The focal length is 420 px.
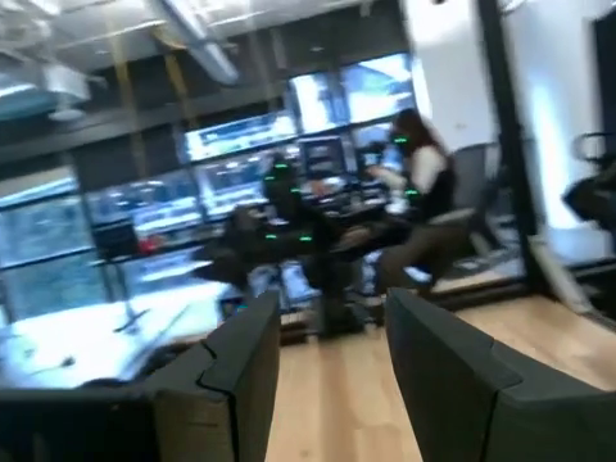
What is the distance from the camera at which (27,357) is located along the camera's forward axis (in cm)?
393.4

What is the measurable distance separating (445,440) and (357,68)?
5.175 metres

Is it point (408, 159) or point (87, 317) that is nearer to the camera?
point (408, 159)

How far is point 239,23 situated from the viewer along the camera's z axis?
4.726 metres

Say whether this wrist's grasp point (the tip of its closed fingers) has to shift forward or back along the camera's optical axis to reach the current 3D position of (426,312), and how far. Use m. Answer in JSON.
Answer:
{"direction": "back", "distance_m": 0.021}

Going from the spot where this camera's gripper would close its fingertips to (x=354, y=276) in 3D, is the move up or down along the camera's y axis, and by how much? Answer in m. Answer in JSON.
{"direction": "down", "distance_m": 0.065}

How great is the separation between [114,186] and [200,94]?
1.469 metres

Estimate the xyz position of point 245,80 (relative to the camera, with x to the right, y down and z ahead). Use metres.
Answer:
(-0.723, -1.743, 4.794)

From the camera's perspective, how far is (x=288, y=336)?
0.779m

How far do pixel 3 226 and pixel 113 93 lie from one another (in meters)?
2.050

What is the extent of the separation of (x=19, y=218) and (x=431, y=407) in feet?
18.967

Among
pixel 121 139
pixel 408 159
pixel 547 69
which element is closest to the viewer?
pixel 408 159

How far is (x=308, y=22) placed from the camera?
189.11 inches

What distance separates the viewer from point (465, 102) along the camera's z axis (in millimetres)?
4865

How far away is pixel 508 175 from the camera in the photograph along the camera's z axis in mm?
732

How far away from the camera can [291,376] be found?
64.5 cm

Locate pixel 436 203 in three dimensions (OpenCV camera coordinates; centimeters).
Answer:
(75.8, -16.2, 248.0)

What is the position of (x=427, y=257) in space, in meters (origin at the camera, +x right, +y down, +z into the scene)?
(0.708, 0.156, 2.487)

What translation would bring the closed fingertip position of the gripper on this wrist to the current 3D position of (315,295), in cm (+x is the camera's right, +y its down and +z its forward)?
(0.7, 10.4, 69.1)

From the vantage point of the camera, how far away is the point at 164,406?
0.119 ft

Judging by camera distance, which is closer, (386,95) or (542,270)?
(542,270)

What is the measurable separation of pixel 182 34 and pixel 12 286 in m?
3.742

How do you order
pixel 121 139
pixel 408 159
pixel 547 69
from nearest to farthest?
pixel 408 159, pixel 547 69, pixel 121 139

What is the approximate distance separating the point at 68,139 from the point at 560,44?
522.8 centimetres

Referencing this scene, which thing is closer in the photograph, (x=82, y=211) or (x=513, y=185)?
(x=513, y=185)

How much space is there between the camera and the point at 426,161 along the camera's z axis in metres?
2.480

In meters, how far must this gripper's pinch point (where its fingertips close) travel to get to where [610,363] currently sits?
0.541
